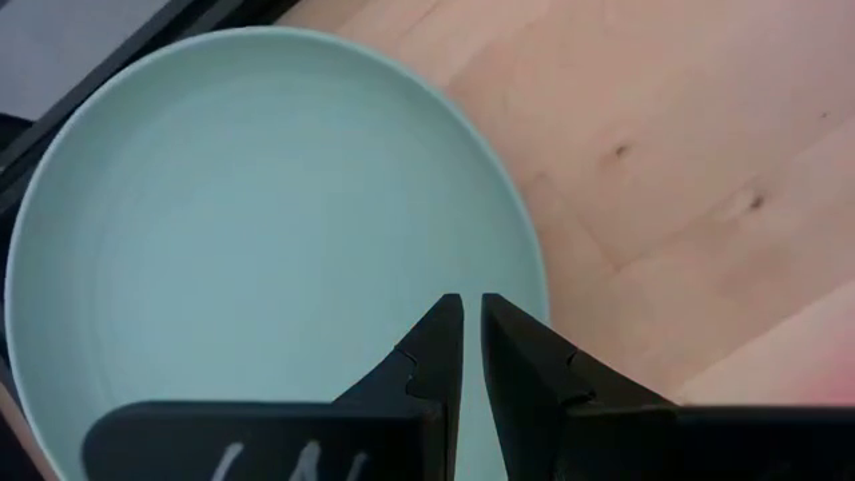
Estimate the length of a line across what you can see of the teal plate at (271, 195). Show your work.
Physical size ≈ 19.8 cm
Edge pixels: (11, 253), (539, 255)
Size in pixels = sqrt((539 - 11)^2 + (255 - 253)^2) = 528 px
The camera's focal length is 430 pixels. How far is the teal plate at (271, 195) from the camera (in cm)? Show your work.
Distance from the camera = focal length * physical size / size in pixels = 430 * 19.8 / 528 = 16.1 cm
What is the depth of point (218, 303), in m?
0.179
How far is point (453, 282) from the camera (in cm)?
16.5
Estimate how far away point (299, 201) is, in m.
0.170
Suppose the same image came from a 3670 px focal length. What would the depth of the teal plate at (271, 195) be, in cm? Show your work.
Distance from the camera = focal length * physical size / size in pixels = 3670 * 19.8 / 528 = 137.6 cm
